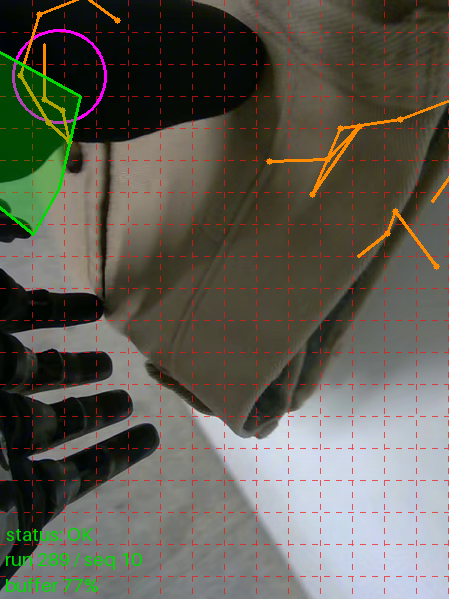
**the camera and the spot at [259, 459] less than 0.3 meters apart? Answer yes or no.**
no

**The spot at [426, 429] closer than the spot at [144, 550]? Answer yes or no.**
yes

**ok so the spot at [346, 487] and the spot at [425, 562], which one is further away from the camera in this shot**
The spot at [346, 487] is the farther one.

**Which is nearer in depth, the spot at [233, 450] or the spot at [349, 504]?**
The nearer one is the spot at [349, 504].

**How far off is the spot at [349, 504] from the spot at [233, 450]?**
Close to 0.231 meters.

